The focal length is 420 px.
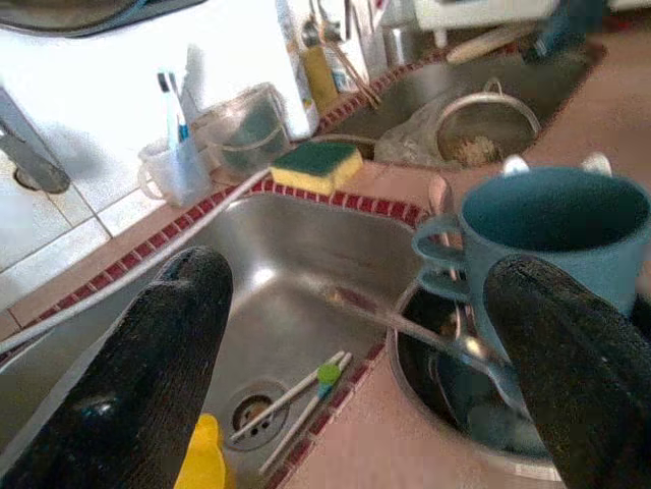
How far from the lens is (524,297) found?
0.086 metres

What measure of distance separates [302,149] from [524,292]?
1.480 feet

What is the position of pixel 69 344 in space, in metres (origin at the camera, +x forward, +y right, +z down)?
(0.427, -0.270, 0.107)

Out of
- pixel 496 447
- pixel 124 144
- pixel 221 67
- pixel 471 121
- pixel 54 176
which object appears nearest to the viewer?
pixel 496 447

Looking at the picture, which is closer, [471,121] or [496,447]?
[496,447]

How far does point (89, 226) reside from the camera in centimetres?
50.0

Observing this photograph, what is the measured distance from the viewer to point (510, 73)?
0.706 meters

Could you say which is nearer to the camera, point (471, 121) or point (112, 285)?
point (112, 285)

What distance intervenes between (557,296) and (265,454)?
1.331 ft

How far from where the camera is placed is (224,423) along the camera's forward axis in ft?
1.485

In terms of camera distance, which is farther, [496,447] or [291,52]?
[291,52]

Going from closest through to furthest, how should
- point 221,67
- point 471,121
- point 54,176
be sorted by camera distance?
point 54,176 < point 221,67 < point 471,121

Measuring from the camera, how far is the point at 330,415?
0.250 meters

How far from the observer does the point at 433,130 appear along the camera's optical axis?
0.702 m

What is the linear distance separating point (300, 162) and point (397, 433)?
1.102 ft

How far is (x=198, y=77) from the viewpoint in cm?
56.5

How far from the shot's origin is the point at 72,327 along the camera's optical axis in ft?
1.397

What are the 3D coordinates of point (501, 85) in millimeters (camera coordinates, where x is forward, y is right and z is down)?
(721, 306, -277)

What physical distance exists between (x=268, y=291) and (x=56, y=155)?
30.3 cm

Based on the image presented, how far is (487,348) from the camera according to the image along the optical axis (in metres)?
0.231

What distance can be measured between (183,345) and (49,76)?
49.6 centimetres

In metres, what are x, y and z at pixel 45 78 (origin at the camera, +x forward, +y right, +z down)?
(0.436, -0.301, -0.174)

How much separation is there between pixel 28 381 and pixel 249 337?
0.768 ft
